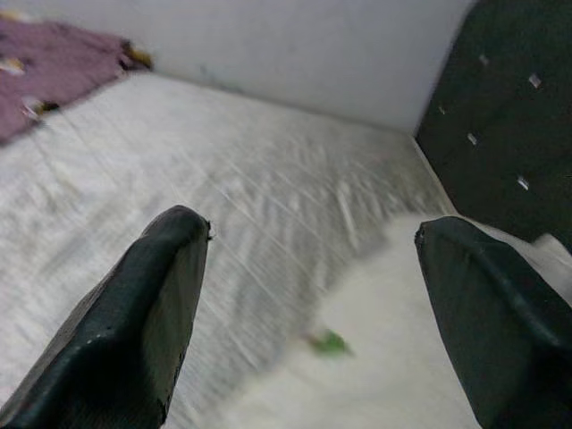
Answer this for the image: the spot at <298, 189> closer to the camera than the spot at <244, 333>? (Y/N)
N
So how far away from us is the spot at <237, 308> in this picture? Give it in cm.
Approx. 55.1 centimetres
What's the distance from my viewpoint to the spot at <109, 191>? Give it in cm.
Approx. 71.8 centimetres
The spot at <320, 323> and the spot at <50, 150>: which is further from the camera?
The spot at <50, 150>
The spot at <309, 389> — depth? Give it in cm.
Approx. 34.1 centimetres
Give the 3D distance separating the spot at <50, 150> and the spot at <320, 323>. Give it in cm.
Approx. 72.0 centimetres
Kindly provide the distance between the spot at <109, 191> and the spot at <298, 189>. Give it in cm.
Approx. 41.5 centimetres
